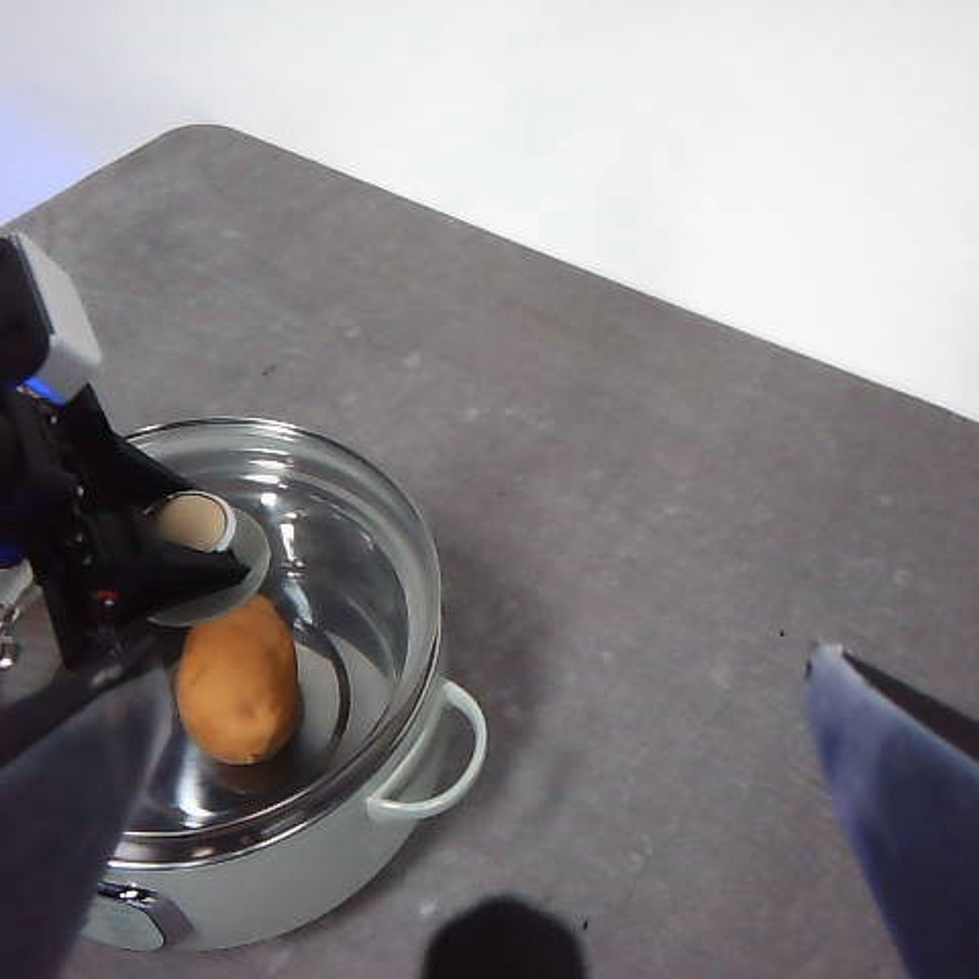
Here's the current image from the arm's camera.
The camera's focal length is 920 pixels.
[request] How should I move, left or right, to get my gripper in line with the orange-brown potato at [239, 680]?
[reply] Left
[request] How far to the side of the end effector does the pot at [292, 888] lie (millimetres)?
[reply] 91 millimetres to the left
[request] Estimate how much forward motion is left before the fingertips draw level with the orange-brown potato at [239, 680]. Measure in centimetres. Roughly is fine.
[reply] About 29 centimetres
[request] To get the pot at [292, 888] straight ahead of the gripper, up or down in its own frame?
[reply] Down
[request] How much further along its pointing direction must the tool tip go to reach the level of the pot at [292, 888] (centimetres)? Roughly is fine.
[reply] About 22 centimetres
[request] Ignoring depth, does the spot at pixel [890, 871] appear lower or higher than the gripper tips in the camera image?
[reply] Lower
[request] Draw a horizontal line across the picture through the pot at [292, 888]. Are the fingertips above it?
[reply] Yes
